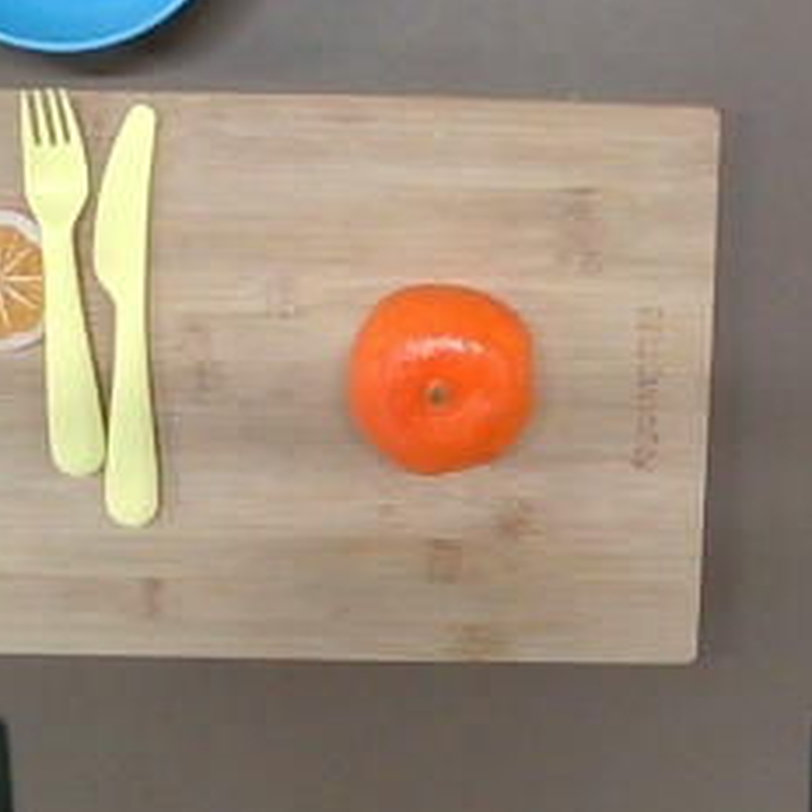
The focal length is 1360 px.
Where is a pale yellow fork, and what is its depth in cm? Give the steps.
Position in the image: (57, 183)
Opposite edges: (49, 88), (82, 475)
Size in the image = √((82 - 49)² + (475 - 88)²) = 388 px
Actual size ≈ 15.9 cm
Distance = focal length · actual size / size in the image = 1360 · 15.9 / 388 = 55.7 cm
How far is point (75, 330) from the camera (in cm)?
55.4
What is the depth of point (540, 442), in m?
0.57
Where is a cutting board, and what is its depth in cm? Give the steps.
Position in the image: (292, 544)
Opposite edges: (309, 654), (325, 98)
Size in the image = √((325 - 309)² + (654 - 98)²) = 556 px
Actual size ≈ 23.6 cm
Distance = focal length · actual size / size in the image = 1360 · 23.6 / 556 = 57.7 cm
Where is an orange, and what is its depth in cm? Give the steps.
Position in the image: (439, 358)
Opposite edges: (442, 285), (442, 470)
Size in the image = 470 - 285 = 185 px
Actual size ≈ 7.2 cm
Distance = focal length · actual size / size in the image = 1360 · 7.2 / 185 = 52.9 cm
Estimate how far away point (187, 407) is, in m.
0.56
